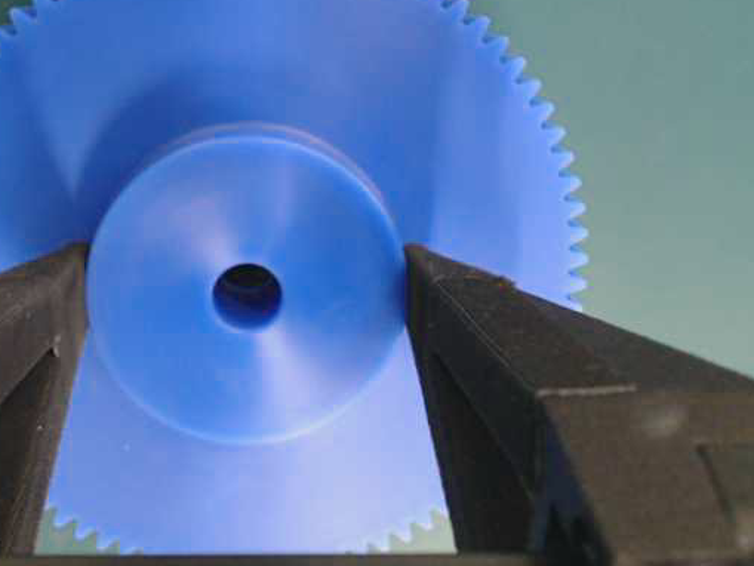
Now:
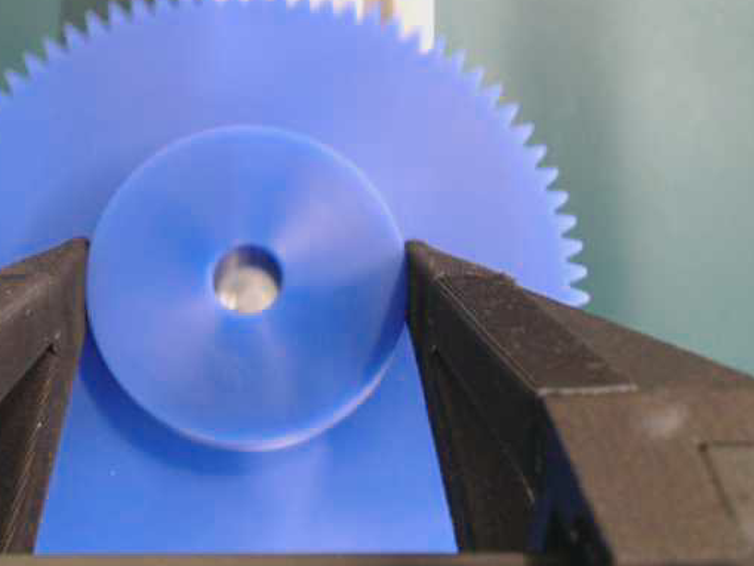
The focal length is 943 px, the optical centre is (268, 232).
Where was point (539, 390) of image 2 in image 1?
on the gripper
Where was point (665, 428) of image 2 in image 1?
on the gripper
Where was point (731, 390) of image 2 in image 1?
on the gripper
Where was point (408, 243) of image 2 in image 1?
moved
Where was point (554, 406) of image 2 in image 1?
on the gripper
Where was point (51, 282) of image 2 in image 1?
moved
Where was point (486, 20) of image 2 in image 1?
out of view
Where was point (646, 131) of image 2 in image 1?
out of view
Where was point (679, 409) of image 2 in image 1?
on the gripper
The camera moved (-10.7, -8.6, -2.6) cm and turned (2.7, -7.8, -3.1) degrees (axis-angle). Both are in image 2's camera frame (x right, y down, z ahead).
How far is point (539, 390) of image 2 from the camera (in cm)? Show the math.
Match in image 1: it moves with the camera, so can't triangulate
Estimated depth ~ 9.0 cm
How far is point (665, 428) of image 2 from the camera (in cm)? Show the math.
Match in image 1: it moves with the camera, so can't triangulate
Estimated depth ~ 8.8 cm
